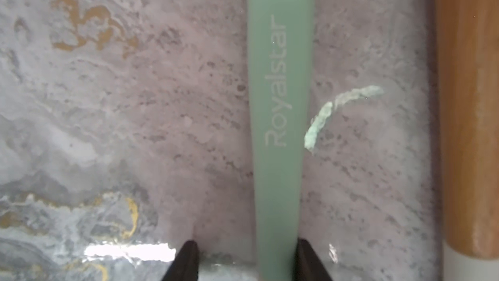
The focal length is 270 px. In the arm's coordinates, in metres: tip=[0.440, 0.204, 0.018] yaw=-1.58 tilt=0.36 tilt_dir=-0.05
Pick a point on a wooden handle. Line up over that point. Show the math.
Wooden handle: pixel (478, 76)
Where the gripper would land: (245, 251)
Offset right in the picture ≈ 0.064 m
Offset up in the picture ≈ 0.060 m
Picture right, in the arm's axes = (cos(yaw), sin(yaw)) = (cos(-1.58), sin(-1.58)) = (-0.009, -1.000)
Picture up, in the arm's axes = (-sin(yaw), cos(yaw)) = (1.000, -0.009)
Move = offset right × picture right + offset up × picture up = 0.064 × (-0.009, -1.000) + 0.060 × (1.000, -0.009) = (0.059, -0.065) m
Target = tip + move = (0.440, 0.204) + (0.059, -0.065) = (0.499, 0.139) m
Length of the move = √(0.059² + (-0.065)²) = 0.088 m
Lined up already (within 0.02 m)? 0.088 ≥ 0.02, so no
